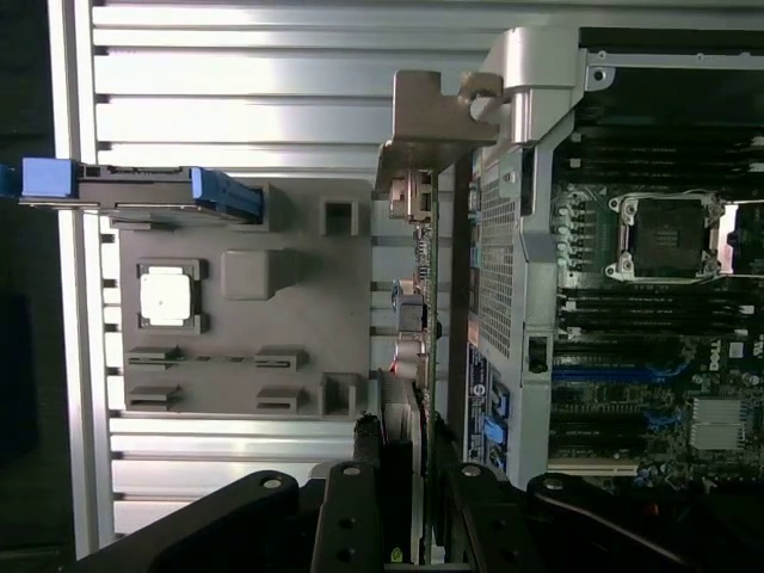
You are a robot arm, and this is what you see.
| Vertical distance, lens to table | 16in |
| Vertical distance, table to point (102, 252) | 0in |
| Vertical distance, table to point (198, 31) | 0in |
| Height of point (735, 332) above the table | 1in |
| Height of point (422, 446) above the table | 11in |
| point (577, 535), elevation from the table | 13in |
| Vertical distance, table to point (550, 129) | 6in |
